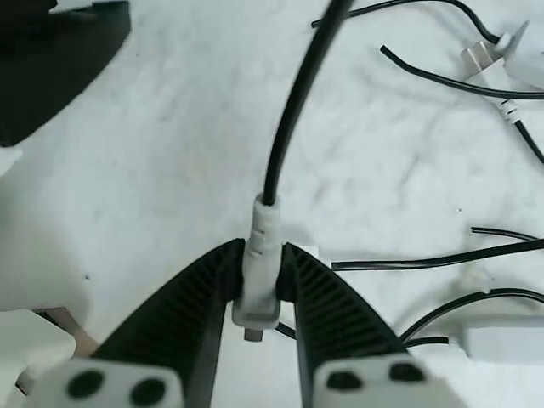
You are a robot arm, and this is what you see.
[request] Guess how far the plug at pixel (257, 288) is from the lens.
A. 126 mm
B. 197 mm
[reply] A
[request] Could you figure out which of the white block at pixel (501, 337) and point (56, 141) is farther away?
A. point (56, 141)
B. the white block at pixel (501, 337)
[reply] A
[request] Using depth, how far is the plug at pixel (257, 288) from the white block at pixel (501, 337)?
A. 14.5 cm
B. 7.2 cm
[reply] A
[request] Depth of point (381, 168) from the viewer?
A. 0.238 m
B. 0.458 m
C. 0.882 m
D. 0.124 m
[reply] A
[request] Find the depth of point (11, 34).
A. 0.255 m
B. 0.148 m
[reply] B
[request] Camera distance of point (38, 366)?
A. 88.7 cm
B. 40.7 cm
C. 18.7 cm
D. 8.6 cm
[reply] C
